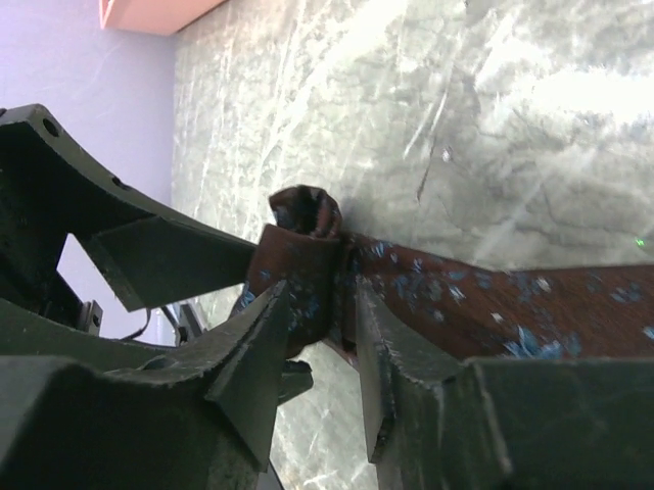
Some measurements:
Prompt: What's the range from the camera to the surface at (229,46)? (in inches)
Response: Around 13.6 inches.

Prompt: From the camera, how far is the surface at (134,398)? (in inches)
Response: Its depth is about 1.7 inches.

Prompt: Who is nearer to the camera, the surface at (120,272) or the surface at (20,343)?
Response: That would be the surface at (20,343).

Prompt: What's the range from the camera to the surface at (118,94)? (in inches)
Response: The surface at (118,94) sits about 22.0 inches away.

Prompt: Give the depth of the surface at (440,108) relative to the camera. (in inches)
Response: The depth is 5.8 inches.

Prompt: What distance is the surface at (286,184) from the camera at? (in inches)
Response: Maybe 10.2 inches.

